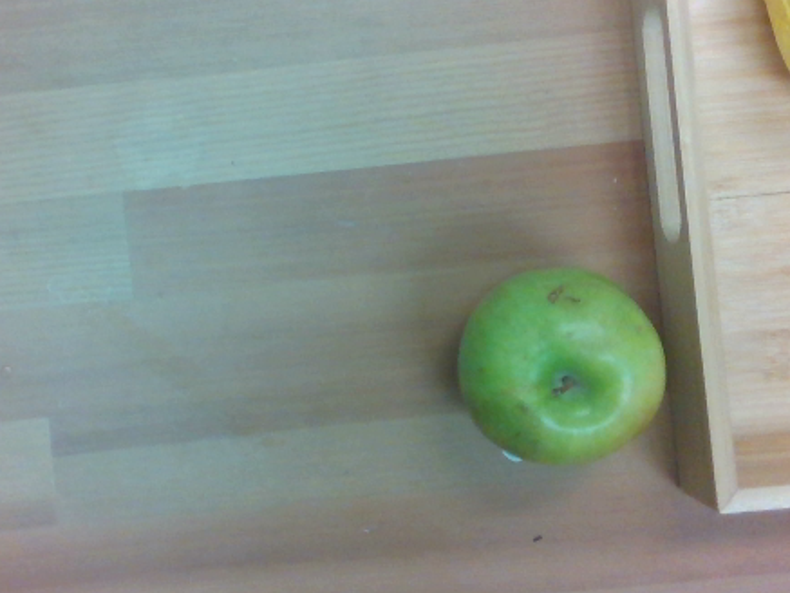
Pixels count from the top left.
The estimated width of the apple is 2.7 in.
Checking the reddish-brown counter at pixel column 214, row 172 against the apple, the farther from the camera turns out to be the reddish-brown counter.
As far as I can tell, the tray is 16.5 in from the camera.
